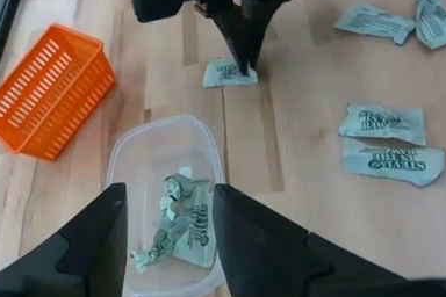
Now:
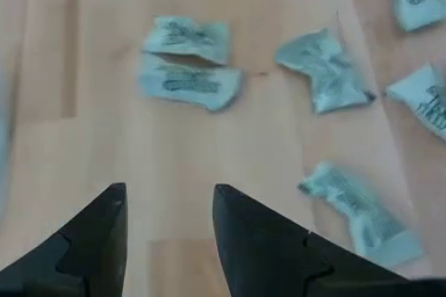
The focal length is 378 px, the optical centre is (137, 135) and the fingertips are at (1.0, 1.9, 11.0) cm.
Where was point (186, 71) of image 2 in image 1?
[387, 152]
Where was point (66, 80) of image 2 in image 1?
[271, 161]
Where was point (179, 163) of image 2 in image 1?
[393, 233]
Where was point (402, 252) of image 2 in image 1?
out of view
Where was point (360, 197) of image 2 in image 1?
out of view
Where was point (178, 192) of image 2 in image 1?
[397, 259]
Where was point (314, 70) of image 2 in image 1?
out of view
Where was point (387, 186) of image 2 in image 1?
out of view
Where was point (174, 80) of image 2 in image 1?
[377, 160]
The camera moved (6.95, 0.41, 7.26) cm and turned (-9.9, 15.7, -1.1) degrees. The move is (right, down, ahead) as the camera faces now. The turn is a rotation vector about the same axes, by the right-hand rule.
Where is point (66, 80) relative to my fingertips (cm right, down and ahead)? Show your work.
Same point in image 1: (271, 161)
Lens distortion: small
With the camera's turn undone = (271, 161) rotated by (9.9, -15.7, 1.1) degrees = (162, 97)
Shift in x = 162 - 66 = 96 px
Pixels from centre = 162 - 137 = 25 px
Depth = (focal length · move right - pixels from centre · move ahead) / shift = (378 · 6.95 - 25 · 7.26) / 96 = (2627.1 - 181.5) / 96 = 2445.6 / 96 = 25.5 cm
Right of the camera = (x - centre x) · depth / focal length = (66 - 137) · 25.5 / 378 = -4.8 cm
Down from the camera = (y - centre y) · depth / focal length = (80 - 135) · 25.5 / 378 = -3.7 cm
Offset = (right, down, depth) - fingertips = (-4.8, -3.7, 25.5) - (1.0, 1.9, 11.0) = (-5.8, -5.6, 14.5) cm
Would the fingertips close on that exact spot? no
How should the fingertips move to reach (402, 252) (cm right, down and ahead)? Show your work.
Same point in image 1: out of view, so can't triangulate
Depth by eye ≈ 17.4 cm
Right of the camera ≈ 12.4 cm
Down from the camera ≈ 5.4 cm
Offset = (right, down, depth) - fingertips = (12.4, 5.4, 17.4) - (1.0, 1.9, 11.0) = (11.4, 3.5, 6.4) cm
Would the fingertips close on that exact spot? no
